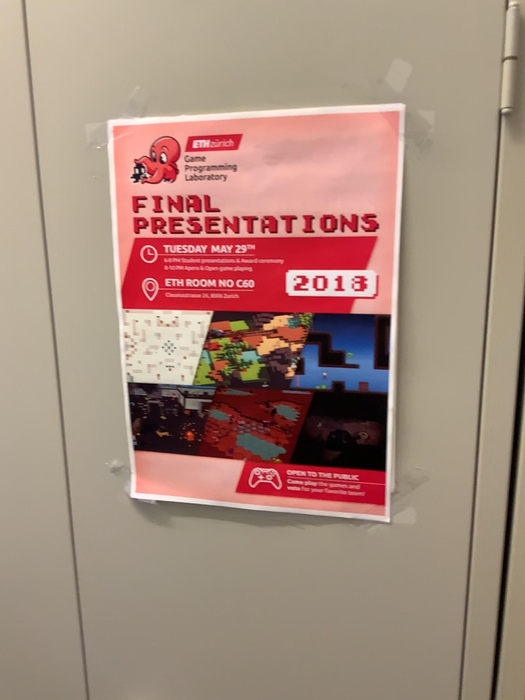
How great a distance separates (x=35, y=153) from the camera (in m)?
0.63

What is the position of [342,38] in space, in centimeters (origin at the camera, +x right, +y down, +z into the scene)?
(7, -28, 54)

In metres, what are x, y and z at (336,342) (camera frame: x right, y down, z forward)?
(0.08, 0.00, 0.59)

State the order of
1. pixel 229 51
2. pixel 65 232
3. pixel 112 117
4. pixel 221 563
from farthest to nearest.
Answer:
pixel 221 563 → pixel 65 232 → pixel 112 117 → pixel 229 51

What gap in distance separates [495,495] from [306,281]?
0.96ft

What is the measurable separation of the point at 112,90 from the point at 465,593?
0.65m

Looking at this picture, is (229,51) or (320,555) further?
(320,555)

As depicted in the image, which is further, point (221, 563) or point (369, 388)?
point (221, 563)

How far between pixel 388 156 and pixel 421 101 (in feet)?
0.18

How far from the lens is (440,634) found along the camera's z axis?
0.64 m

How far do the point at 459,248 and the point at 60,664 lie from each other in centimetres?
73

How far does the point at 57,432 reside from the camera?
0.70 metres

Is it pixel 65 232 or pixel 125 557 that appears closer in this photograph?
pixel 65 232

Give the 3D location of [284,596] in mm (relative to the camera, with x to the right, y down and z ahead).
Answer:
(27, 296, 678)

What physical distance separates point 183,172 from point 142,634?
1.86ft

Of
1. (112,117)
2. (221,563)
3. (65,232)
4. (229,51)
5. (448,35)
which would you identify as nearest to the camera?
(448,35)

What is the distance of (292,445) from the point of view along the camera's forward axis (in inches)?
24.7

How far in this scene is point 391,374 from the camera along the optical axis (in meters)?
0.59

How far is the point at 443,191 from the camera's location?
0.55m

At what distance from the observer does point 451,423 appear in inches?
23.2

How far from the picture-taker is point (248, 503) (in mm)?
658

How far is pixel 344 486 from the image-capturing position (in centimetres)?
63

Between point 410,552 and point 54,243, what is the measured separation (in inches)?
20.4
